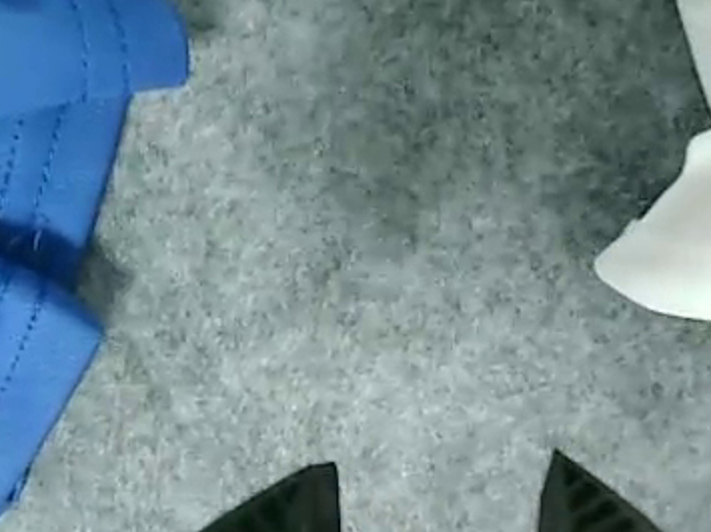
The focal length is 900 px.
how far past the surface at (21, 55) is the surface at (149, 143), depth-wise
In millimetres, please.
about 33 millimetres

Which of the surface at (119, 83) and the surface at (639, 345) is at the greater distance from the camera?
the surface at (639, 345)

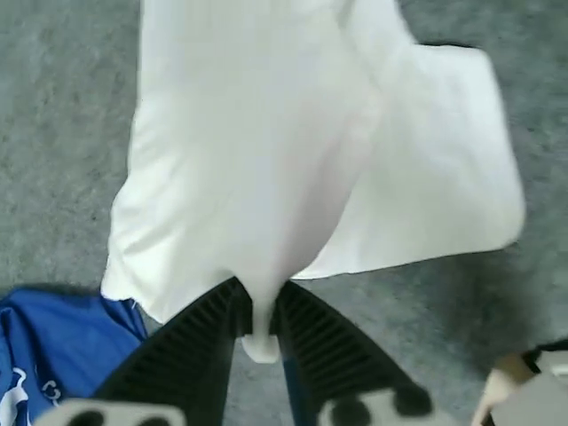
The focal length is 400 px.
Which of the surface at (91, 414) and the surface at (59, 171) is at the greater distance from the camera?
the surface at (59, 171)

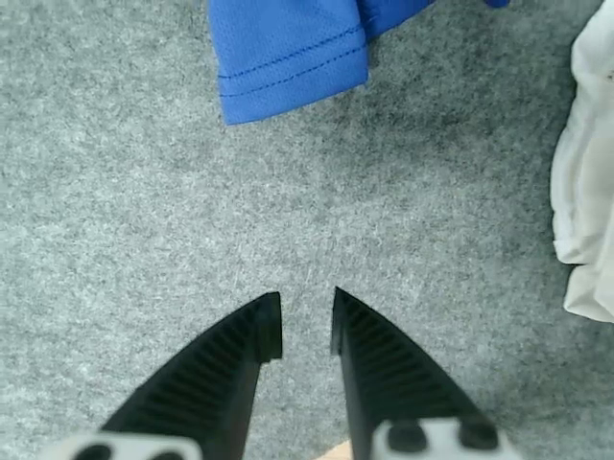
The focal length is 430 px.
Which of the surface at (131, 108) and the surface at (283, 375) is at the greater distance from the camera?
the surface at (283, 375)

